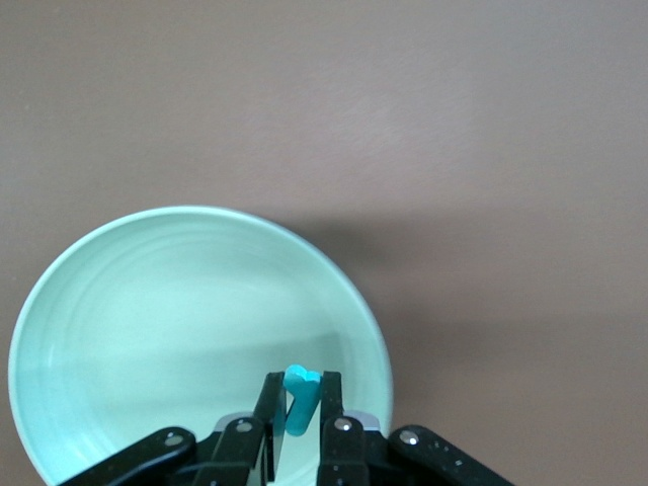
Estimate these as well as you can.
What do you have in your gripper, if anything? A small teal object
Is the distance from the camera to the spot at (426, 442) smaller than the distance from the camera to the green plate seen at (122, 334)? Yes.
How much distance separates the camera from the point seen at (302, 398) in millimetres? 154 millimeters.
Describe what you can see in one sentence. My black gripper is holding a small teal object over a pale green round dish on a plain brownish surface.
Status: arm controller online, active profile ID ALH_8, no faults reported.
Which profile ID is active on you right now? ALH_8
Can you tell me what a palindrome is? A palindrome is a word or phrase that reads the same forwards and backwards, such as 'level'.
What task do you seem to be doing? I seem to be putting a small teal object into a pale green dish or picking it up from there.
